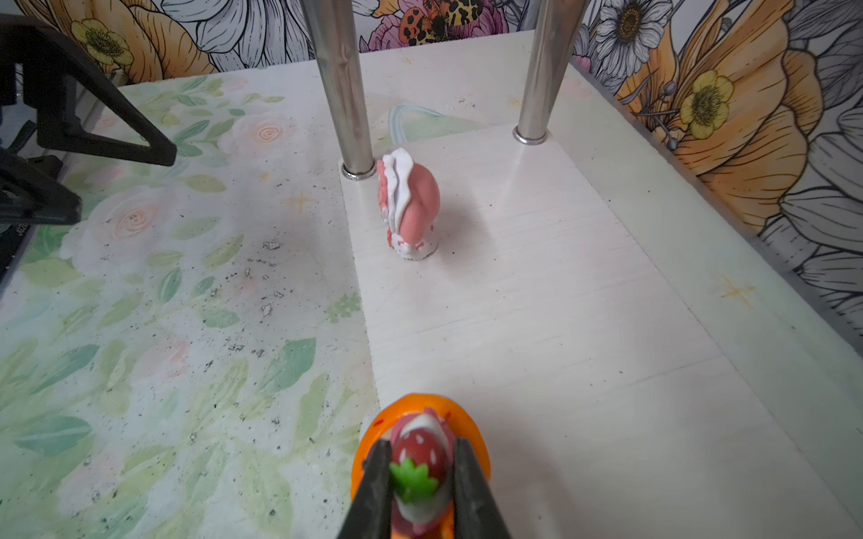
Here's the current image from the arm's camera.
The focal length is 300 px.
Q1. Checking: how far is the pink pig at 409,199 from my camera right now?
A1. Depth: 6.5 inches.

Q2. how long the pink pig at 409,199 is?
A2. 2.5 inches.

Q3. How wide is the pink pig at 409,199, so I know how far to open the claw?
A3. Maybe 1.4 inches.

